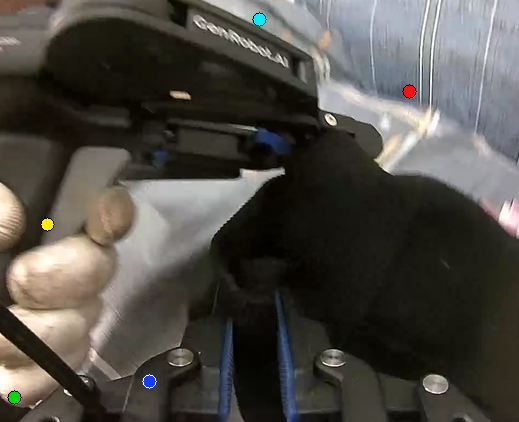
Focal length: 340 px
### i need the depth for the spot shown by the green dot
69 millimetres

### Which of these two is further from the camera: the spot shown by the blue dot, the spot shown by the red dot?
the spot shown by the red dot

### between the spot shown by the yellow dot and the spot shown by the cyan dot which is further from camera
the spot shown by the cyan dot

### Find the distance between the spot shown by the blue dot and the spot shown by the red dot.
449 millimetres

